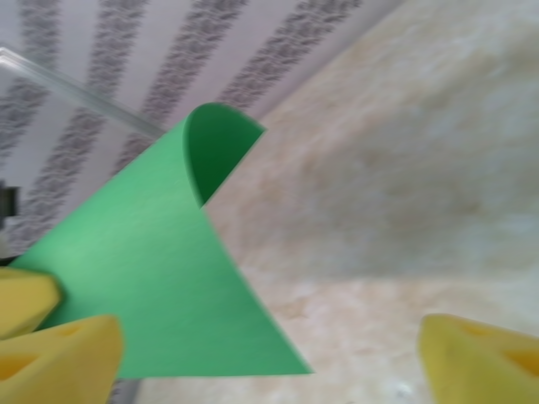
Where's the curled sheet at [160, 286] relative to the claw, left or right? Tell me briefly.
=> Left.
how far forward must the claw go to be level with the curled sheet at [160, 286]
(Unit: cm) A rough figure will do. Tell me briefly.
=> Approximately 4cm.
